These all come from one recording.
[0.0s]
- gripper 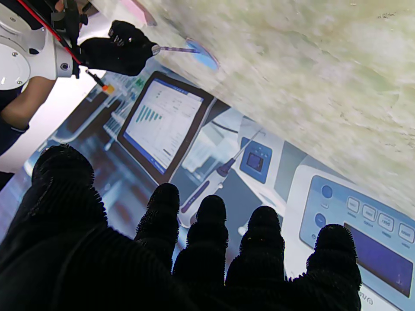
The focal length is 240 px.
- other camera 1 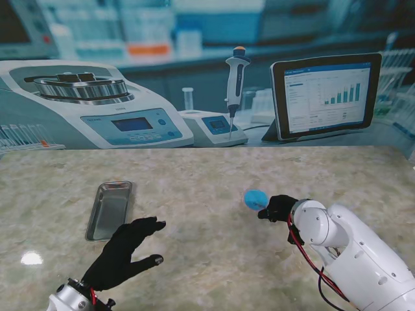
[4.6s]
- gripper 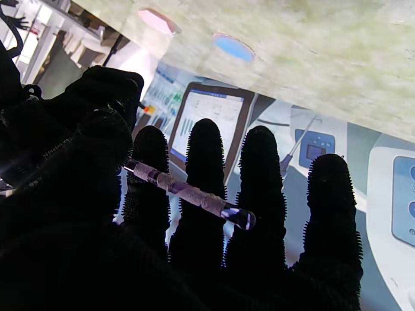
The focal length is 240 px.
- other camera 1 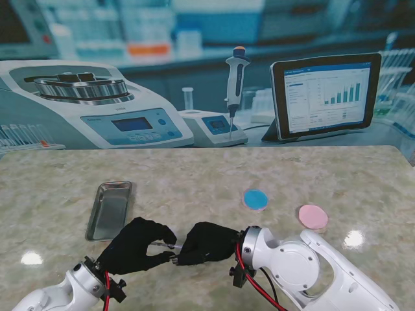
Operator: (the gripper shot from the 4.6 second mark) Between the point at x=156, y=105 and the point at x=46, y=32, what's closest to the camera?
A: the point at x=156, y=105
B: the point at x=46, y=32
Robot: A
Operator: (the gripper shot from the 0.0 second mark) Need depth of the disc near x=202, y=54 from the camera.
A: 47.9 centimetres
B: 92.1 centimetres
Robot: A
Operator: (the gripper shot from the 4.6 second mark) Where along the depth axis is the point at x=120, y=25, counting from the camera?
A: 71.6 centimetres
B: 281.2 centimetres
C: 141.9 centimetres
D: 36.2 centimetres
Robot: A
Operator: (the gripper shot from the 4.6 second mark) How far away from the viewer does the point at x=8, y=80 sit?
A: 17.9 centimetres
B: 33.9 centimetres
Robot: A
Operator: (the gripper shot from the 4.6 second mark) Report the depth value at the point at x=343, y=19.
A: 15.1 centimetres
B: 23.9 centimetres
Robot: B
